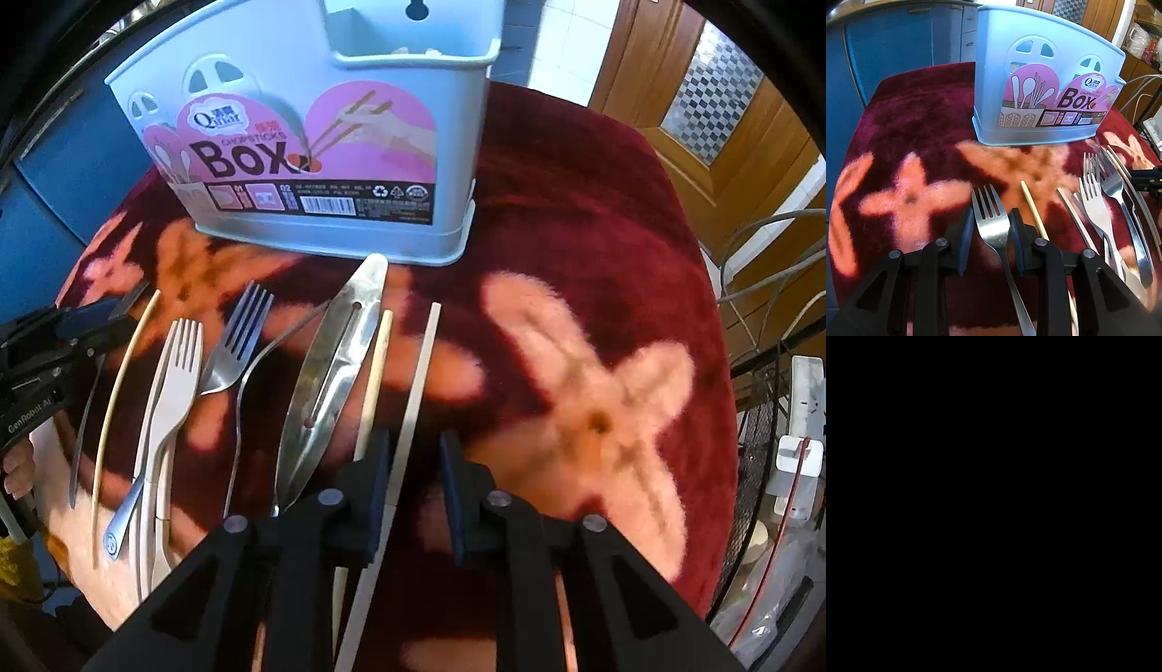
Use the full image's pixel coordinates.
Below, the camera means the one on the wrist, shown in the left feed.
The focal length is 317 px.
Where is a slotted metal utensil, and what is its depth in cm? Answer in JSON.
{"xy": [336, 362], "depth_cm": 12.7}
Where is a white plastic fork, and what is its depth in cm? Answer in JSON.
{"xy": [181, 362], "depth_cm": 12.2}
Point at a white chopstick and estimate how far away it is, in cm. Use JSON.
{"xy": [421, 362], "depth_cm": 13.3}
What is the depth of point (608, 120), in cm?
23.6
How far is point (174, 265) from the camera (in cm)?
15.8
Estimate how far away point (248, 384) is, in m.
0.13
